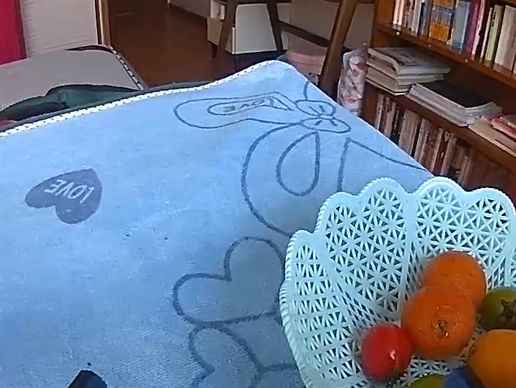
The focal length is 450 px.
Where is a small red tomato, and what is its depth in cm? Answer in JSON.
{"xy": [387, 351], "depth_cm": 20.4}
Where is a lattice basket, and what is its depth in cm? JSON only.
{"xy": [350, 275], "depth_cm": 24.2}
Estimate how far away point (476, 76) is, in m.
1.551
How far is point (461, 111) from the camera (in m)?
1.450
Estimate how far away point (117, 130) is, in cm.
40.7
